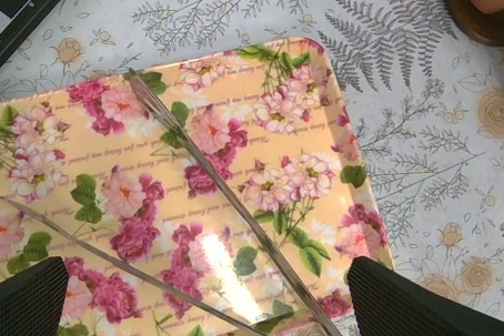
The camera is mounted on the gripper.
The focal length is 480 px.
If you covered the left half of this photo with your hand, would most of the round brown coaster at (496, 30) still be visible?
Yes.
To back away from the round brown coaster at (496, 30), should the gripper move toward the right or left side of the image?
Left.
